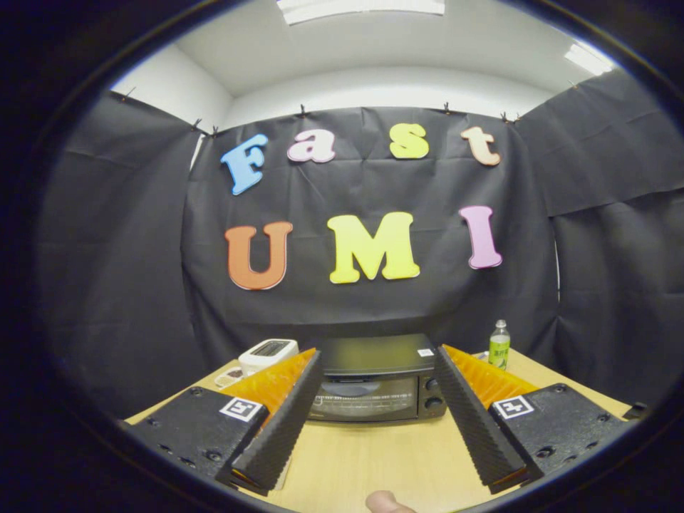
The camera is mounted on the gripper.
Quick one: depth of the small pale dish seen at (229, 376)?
approx. 25.5in
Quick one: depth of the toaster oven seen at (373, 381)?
approx. 14.5in
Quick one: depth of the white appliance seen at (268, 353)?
approx. 22.9in
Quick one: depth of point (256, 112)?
approx. 46.9in
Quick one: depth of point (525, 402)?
approx. 1.9in
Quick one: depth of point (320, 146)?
approx. 41.3in
